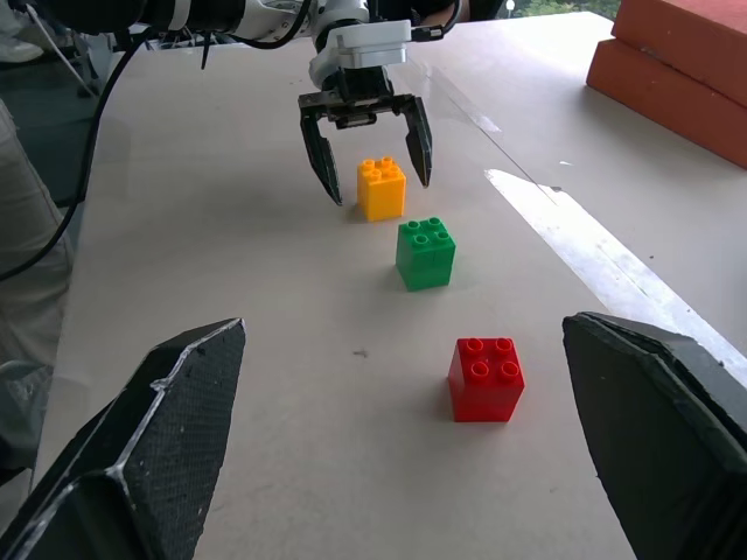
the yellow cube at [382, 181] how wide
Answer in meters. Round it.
approximately 0.04 meters

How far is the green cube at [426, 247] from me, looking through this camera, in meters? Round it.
approximately 0.30 meters

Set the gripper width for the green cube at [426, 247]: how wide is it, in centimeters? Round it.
approximately 4 centimeters

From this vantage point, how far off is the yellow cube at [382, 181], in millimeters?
approximately 352 millimeters

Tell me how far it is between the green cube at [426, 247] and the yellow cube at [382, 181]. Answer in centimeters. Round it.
approximately 8 centimeters

